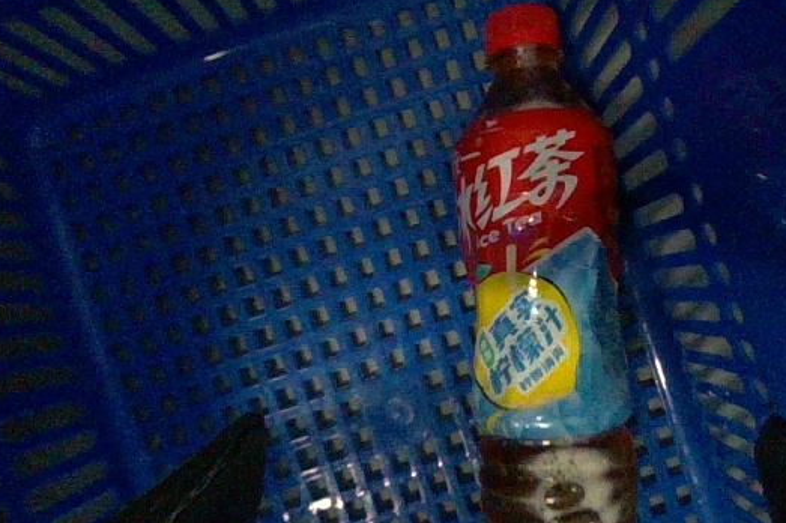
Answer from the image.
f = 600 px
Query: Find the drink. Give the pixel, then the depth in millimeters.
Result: <544, 280>, 225 millimeters
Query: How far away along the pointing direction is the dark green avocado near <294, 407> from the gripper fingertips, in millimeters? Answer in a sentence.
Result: I don't see the dark green avocado anywhere in the frame.
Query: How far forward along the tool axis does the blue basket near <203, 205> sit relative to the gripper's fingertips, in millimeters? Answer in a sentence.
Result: The approach-axis offset between the TCP and the blue basket near <203, 205> is 187 millimeters.
